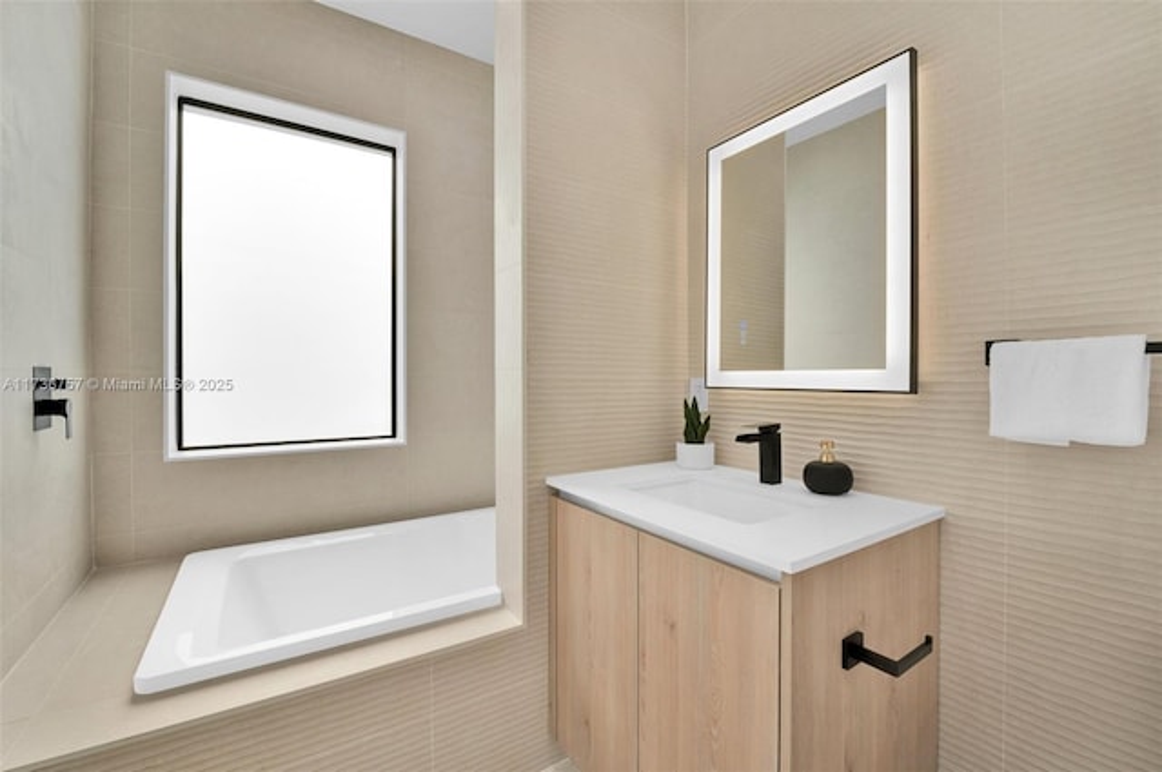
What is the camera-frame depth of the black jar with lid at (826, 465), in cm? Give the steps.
Opposite edges: (828, 440), (828, 496)
Real size parallel to the image plane ~ 14.0 cm
Apparent size = 496 - 440 = 56 px
Focal length ~ 510 px
Depth = focal length * real size / apparent size = 510 * 14.0 / 56 = 127.5 cm
